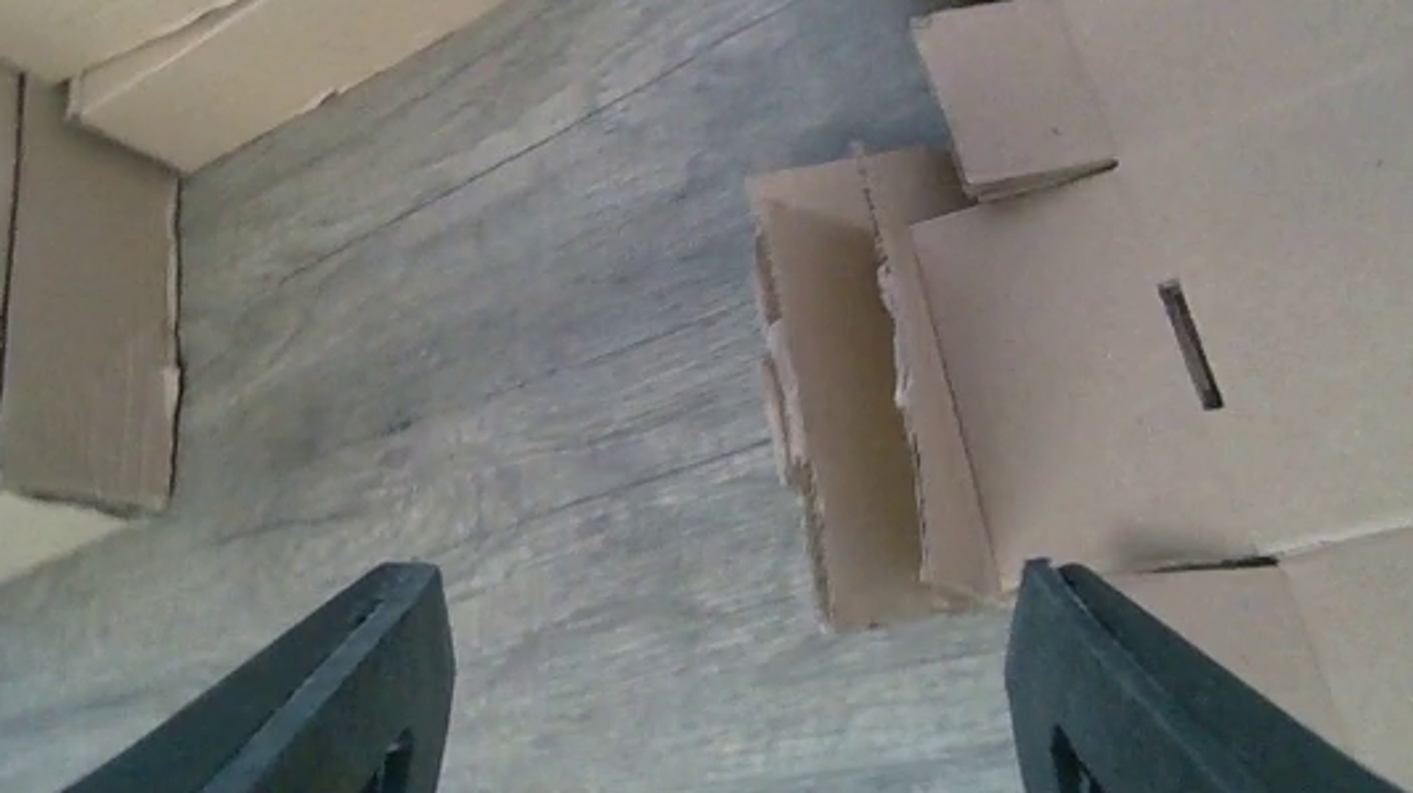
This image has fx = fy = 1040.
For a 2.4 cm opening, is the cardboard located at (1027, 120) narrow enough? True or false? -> false
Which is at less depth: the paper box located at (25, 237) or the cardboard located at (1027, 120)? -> the cardboard
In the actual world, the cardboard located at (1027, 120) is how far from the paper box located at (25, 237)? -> around 34.7 cm
